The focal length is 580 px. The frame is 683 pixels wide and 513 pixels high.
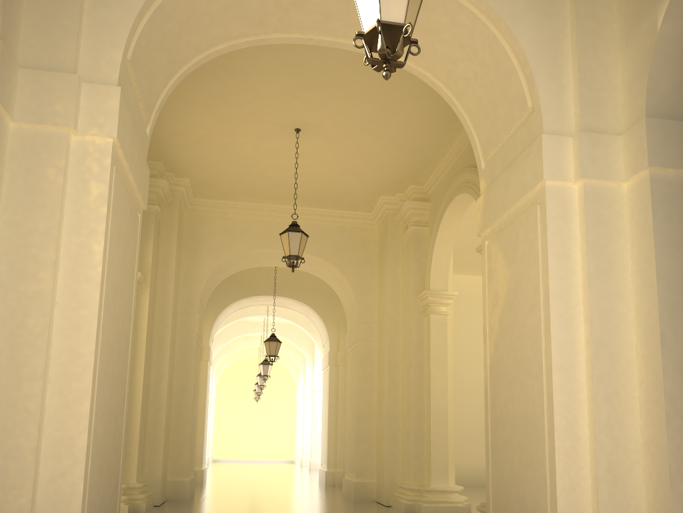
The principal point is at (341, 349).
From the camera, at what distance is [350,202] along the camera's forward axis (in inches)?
516

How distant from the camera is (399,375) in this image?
12.4 m

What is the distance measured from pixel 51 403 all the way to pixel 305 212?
33.0 feet

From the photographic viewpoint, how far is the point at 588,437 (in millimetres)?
4808

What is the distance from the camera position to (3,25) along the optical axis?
13.6ft

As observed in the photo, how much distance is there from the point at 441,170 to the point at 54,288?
8.64 m

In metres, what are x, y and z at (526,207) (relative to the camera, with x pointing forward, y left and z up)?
(5.43, -1.72, 1.32)

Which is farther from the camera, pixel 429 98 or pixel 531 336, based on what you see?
pixel 429 98

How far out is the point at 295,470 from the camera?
1003 inches

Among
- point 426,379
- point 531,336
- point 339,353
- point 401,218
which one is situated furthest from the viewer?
point 339,353

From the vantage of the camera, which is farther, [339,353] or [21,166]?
[339,353]

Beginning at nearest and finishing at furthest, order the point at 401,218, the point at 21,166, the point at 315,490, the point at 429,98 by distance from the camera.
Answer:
the point at 21,166, the point at 429,98, the point at 401,218, the point at 315,490

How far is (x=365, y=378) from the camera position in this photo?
13.3 metres

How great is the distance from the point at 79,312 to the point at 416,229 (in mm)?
8828

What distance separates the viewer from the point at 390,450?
12116 millimetres

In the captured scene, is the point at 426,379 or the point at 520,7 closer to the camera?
the point at 520,7

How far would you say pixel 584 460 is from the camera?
4771 mm

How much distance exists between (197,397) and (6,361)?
32.1ft

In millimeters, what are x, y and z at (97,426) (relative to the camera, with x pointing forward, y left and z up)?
(4452, 1858, -583)

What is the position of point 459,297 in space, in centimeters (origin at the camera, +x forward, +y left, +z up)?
(1881, -381, 168)

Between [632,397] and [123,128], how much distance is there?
15.4 feet

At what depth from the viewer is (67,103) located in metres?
4.37

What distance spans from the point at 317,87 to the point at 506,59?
4060 mm
